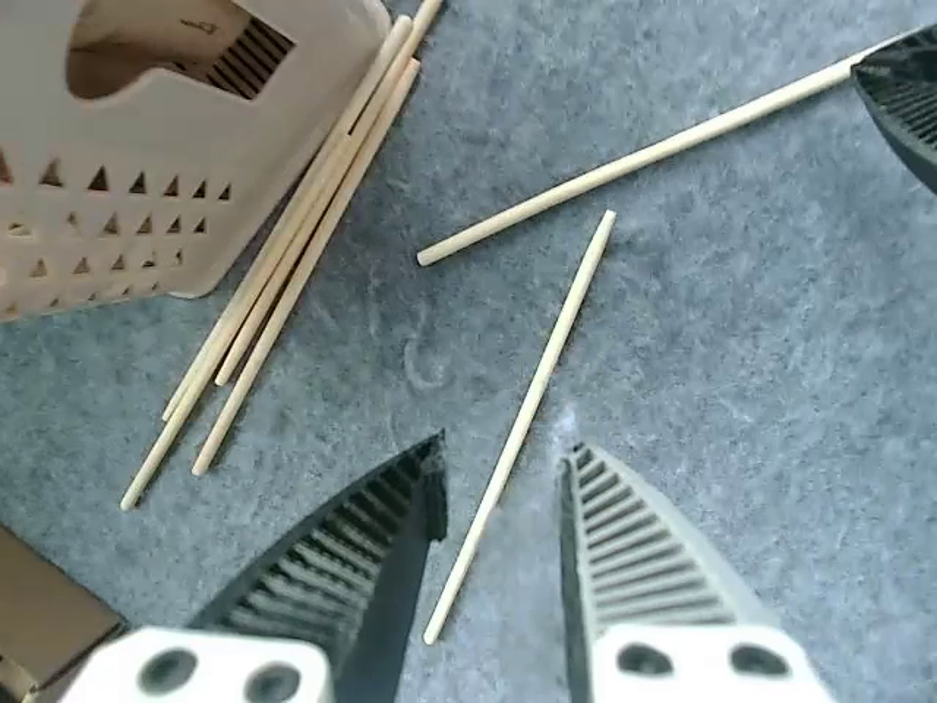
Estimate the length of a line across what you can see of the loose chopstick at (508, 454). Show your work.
Actual span ≈ 19.0 cm
Edges: (429, 643), (612, 211)
Span in the image = √((612 - 429)² + (643 - 211)²) = 469 px
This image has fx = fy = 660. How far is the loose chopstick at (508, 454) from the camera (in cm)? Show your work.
Depth = focal length · actual span / span in the image = 660 · 19.0 / 469 = 26.7 cm
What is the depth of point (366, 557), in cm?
9.8
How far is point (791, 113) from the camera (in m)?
0.224
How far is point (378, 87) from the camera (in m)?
0.245
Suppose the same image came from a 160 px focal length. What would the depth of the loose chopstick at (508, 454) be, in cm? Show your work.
Depth = focal length · actual span / span in the image = 160 · 19.0 / 469 = 6.5 cm
